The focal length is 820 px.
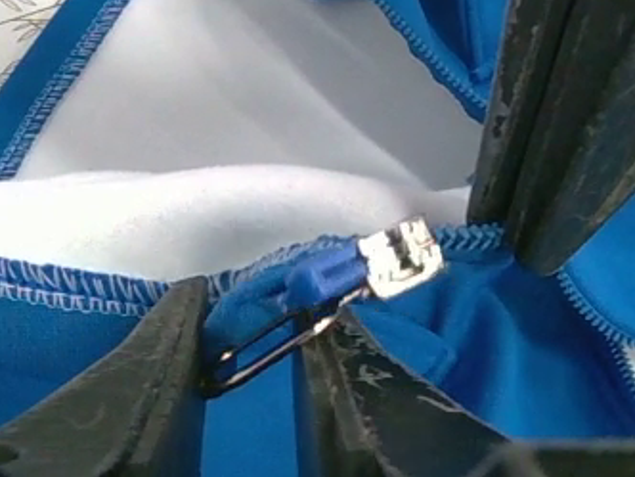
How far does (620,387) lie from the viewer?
0.258 m

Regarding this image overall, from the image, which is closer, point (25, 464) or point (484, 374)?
point (25, 464)

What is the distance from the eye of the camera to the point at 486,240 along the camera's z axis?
12.5 centimetres

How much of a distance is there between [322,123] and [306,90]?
0.014m

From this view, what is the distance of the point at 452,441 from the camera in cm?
7.8

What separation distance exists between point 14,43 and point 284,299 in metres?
0.215

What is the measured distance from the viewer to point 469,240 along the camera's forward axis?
0.126 m

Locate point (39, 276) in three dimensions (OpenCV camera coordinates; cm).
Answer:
(-4.7, 0.6, 13.7)

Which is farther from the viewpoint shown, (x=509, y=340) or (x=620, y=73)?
(x=509, y=340)

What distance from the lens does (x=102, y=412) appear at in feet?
0.278

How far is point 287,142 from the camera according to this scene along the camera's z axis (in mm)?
285

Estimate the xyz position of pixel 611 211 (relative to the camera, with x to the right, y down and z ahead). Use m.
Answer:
(0.044, -0.004, 0.126)

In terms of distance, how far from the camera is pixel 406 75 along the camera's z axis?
0.295 m

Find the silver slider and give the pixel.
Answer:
(398, 257)

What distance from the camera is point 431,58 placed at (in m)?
0.266

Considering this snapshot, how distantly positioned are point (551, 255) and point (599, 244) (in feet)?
0.526

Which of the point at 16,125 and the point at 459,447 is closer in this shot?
the point at 459,447

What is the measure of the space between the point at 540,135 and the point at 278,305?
0.141ft
